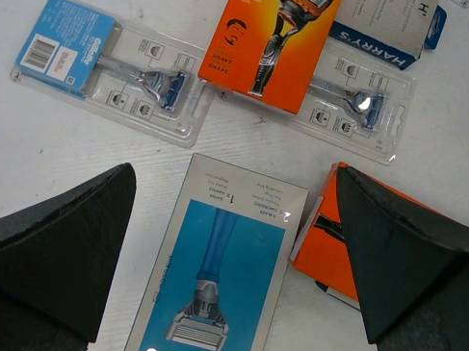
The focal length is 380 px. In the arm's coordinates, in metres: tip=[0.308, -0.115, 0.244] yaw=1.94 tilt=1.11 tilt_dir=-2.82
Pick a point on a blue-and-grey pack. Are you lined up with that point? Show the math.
Blue-and-grey pack: at (218, 268)
Going straight down, the gripper lands at: (224, 195)
Error right in the image ≈ -0.004 m
Error up in the image ≈ -0.063 m
Image right, in the arm's axes = (cos(yaw), sin(yaw)) = (cos(1.94), sin(1.94)) = (-0.361, 0.933)
Image up, in the arm's axes = (-sin(yaw), cos(yaw)) = (-0.933, -0.361)
Move = error right × image right + error up × image up = -0.004 × (-0.361, 0.933) + (-0.063) × (-0.933, -0.361) = (0.060, 0.019) m
Target = tip + move = (0.308, -0.115) + (0.060, 0.019) = (0.368, -0.096) m
Distance to move = √(0.060² + 0.019²) = 0.063 m
Lined up (within 0.02 m)? 0.063 ≥ 0.02, so no
